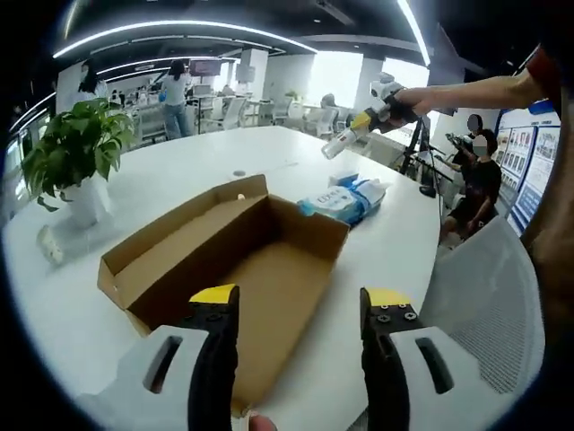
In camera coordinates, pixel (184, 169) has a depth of 56.0 centimeters.
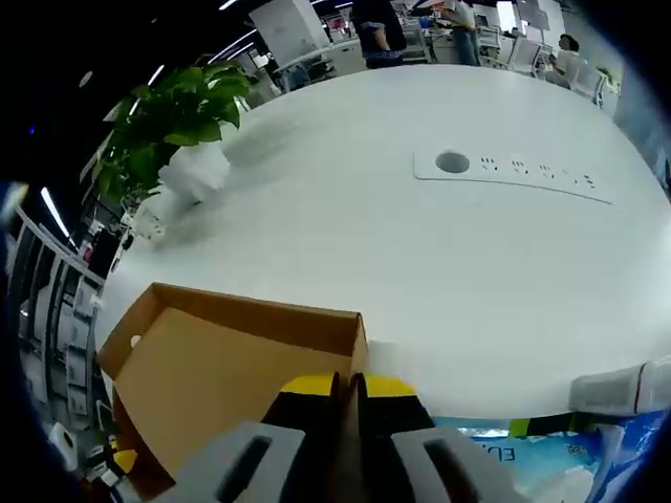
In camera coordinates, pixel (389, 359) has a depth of 15.2 centimeters.
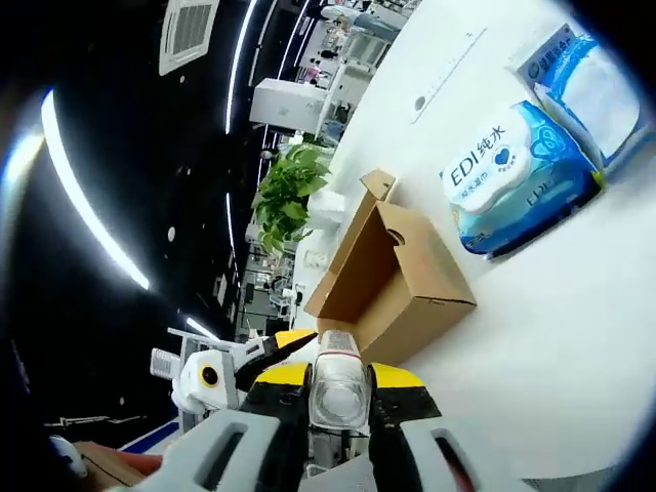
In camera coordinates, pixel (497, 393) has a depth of 13.5 centimeters.
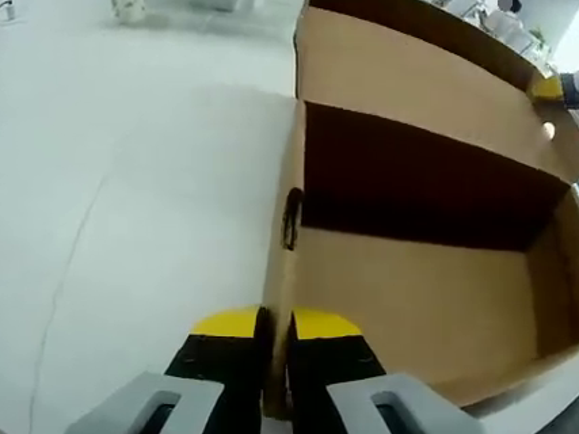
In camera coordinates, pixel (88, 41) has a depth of 28.3 centimeters.
